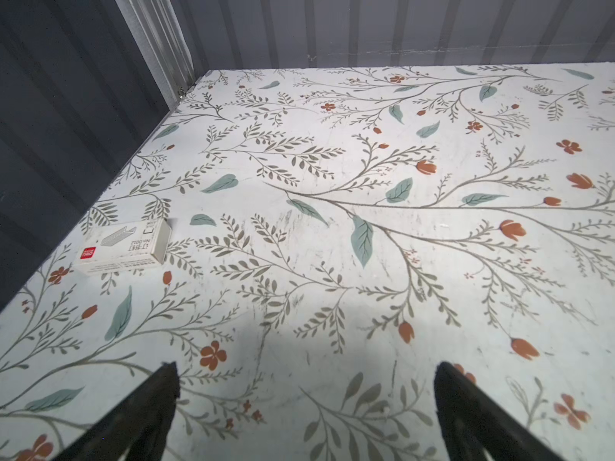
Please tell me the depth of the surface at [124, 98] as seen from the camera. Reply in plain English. The surface at [124, 98] has a depth from the camera of 33.3 cm.
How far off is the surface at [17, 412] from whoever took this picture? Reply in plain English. Relative to the camera, the surface at [17, 412] sits at a depth of 13.5 cm.
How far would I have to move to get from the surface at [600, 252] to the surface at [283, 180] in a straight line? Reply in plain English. distance from the surface at [600, 252] to the surface at [283, 180] is roughly 21.4 cm
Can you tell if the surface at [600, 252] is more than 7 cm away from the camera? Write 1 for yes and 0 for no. 1
